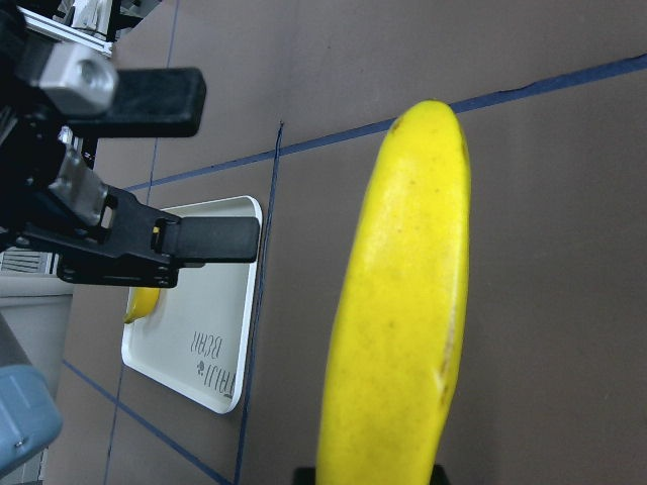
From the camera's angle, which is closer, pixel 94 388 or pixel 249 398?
pixel 249 398

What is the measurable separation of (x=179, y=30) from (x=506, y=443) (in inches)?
34.07

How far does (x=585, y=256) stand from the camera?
29.5 centimetres

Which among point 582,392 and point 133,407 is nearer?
point 582,392

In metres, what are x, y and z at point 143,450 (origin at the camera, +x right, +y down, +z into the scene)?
(-0.279, 0.322, 0.718)

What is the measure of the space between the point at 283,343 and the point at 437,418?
1.347ft

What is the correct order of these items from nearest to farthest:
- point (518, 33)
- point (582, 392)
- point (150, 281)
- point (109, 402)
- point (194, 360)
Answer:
point (150, 281) < point (582, 392) < point (518, 33) < point (194, 360) < point (109, 402)

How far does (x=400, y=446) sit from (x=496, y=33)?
35.3 centimetres

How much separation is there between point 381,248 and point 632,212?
23.3cm

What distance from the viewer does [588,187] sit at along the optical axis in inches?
11.78

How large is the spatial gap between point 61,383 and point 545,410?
1.12 meters

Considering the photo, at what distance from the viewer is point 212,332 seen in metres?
0.62

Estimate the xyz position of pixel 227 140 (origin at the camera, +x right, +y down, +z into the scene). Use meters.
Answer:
(-0.138, -0.143, 0.668)

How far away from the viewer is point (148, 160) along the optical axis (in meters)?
0.89

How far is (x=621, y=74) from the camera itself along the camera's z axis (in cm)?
29.5

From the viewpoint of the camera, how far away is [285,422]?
19.03 inches

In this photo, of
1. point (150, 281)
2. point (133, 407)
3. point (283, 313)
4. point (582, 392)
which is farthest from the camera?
point (133, 407)

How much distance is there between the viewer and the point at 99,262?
21.5cm

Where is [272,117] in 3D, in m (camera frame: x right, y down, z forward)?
(-0.066, -0.156, 0.590)

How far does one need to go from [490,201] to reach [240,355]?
338 mm

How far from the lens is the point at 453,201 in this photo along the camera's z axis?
0.12 m

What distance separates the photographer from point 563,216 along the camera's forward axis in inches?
12.14

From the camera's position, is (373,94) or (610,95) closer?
(610,95)
